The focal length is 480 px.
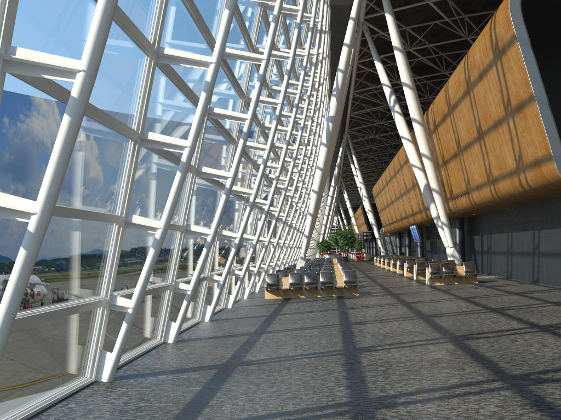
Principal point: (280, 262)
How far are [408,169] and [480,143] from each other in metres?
13.4

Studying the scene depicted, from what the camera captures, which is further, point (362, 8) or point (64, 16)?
point (362, 8)

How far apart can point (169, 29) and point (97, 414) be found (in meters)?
5.16

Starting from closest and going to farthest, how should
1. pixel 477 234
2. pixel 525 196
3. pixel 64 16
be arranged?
pixel 64 16 → pixel 525 196 → pixel 477 234

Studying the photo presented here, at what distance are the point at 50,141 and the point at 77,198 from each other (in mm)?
824

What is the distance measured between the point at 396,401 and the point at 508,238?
59.7ft

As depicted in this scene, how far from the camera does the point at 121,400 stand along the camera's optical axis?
18.4ft

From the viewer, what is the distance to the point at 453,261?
73.6 feet

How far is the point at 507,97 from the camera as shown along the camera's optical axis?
13843mm

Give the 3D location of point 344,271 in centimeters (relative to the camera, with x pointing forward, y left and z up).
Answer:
(1682, -224, -32)

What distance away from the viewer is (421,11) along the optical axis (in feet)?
107

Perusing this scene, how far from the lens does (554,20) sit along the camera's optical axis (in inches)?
576

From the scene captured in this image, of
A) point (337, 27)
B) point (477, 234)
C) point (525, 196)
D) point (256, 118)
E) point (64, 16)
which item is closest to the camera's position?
point (64, 16)

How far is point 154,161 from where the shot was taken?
284 inches

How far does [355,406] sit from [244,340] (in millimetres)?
4316

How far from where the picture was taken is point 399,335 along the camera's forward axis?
8.87 m

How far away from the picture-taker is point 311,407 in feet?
16.6

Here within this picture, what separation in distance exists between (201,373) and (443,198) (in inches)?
762

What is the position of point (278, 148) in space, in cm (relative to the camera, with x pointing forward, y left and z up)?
(1702, 9, 402)

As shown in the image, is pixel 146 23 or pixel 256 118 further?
pixel 256 118

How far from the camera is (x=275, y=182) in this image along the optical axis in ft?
46.9

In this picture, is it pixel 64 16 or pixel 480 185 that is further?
pixel 480 185

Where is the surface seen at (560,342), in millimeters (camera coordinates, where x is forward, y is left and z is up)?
(7632, -4428, -1271)
